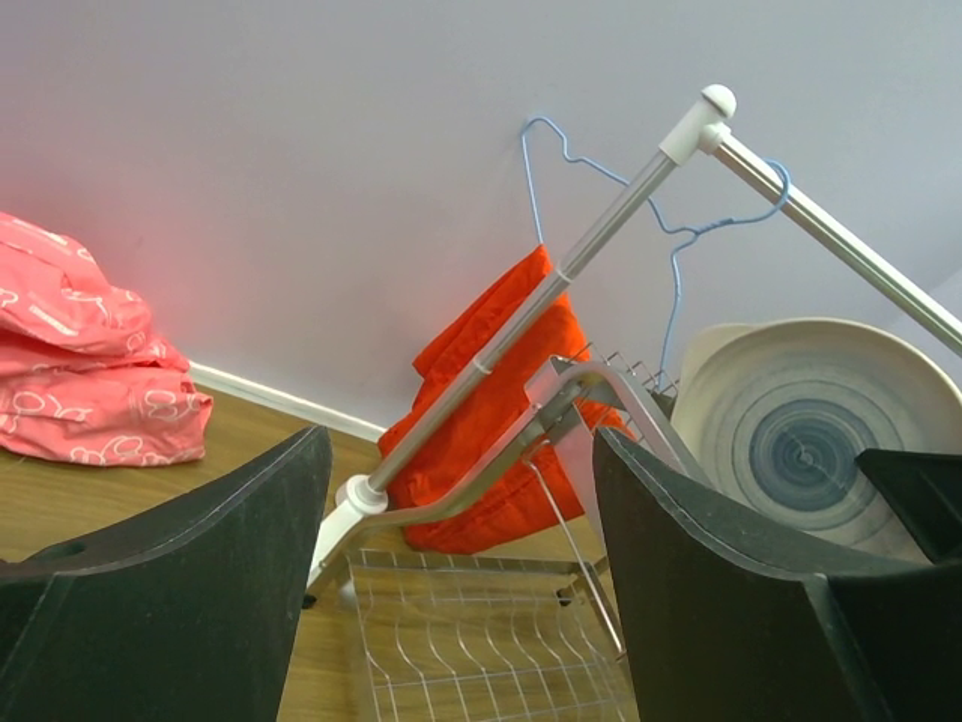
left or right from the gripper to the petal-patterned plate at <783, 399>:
right
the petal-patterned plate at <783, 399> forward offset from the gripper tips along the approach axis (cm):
16.0
